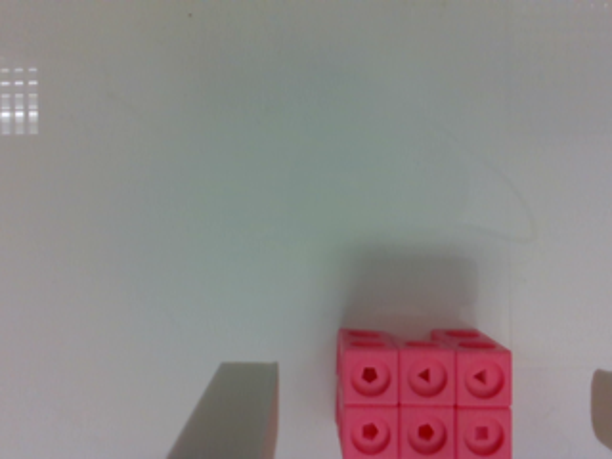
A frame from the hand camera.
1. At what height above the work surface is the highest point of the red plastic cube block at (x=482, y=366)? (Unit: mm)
38mm.
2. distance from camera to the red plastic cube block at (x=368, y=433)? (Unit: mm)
209mm.
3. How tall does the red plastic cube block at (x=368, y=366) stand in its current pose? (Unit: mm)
39mm.
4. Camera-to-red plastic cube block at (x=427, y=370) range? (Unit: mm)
206mm.
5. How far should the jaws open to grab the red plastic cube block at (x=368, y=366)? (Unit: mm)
20mm.
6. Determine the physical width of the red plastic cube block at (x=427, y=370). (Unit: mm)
18mm.
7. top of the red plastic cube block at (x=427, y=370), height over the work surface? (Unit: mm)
39mm.
